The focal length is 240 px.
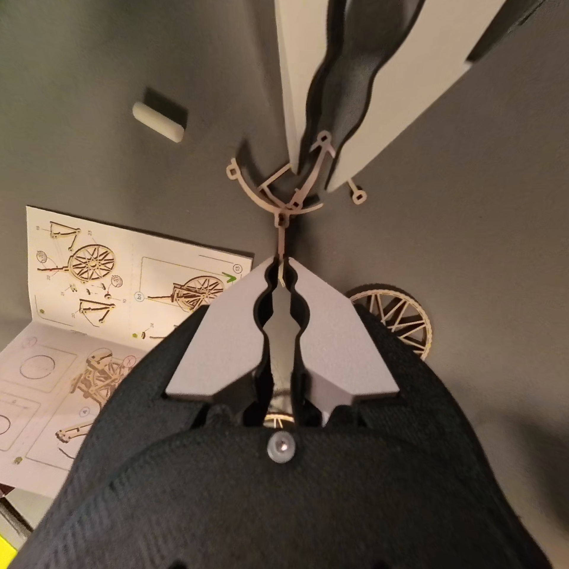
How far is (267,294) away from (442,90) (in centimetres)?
9.2

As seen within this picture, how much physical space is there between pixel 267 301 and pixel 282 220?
0.215 ft

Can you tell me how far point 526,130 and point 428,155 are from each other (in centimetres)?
4.7

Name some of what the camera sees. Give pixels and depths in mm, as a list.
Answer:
- small pin (357, 193): 135 mm

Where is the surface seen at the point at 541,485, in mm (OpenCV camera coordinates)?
(179, 140, 166)

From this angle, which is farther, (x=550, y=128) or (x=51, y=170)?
(x=51, y=170)

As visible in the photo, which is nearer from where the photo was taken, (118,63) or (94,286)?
(118,63)

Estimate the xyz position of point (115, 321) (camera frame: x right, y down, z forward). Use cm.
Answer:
(-12.6, 2.8, 17.8)

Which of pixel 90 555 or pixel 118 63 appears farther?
pixel 118 63

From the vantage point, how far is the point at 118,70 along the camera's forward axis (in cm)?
14.0

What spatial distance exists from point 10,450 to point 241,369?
181mm

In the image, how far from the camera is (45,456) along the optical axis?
14.1cm

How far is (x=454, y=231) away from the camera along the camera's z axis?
0.14 meters

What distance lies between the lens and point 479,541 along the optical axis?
0.04 m

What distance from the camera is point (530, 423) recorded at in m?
0.16

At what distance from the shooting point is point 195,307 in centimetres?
16.9

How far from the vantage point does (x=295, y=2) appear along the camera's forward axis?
0.08 metres

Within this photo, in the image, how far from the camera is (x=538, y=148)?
12.4 centimetres
